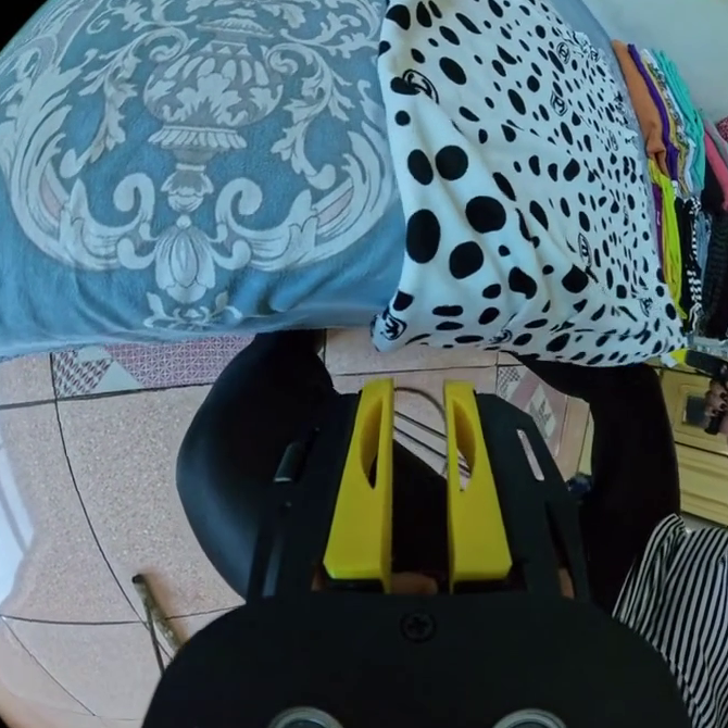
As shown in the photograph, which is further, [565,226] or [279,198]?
[565,226]

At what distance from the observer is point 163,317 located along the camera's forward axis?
7.87 inches

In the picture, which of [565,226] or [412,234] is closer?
[412,234]

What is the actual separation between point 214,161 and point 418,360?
1057 mm

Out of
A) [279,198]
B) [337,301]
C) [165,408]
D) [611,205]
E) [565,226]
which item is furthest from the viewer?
[165,408]

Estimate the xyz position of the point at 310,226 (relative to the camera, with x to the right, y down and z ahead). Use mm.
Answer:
(-37, -90, 192)

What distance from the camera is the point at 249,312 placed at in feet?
0.776

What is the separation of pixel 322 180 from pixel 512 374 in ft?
4.834

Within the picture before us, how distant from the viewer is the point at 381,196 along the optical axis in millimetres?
207

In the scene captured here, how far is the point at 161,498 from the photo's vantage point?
0.791 metres

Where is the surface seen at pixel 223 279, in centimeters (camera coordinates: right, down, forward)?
(-9.3, -5.6, 19.0)

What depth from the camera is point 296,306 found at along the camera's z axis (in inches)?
10.03

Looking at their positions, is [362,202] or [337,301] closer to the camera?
[362,202]

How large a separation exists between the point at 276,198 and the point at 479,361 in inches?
50.41

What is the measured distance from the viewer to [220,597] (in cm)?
88.5

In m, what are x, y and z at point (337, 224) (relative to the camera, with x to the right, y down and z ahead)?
(-0.020, -0.094, 0.198)

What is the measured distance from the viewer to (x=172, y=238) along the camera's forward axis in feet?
0.525

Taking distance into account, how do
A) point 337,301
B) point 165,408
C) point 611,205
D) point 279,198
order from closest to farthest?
point 279,198 < point 337,301 < point 611,205 < point 165,408

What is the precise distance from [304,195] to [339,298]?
0.091 meters

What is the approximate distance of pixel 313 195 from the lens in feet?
0.615

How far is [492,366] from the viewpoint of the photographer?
1359 mm

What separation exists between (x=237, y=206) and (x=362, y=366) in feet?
2.920

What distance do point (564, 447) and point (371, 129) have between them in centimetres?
219.3
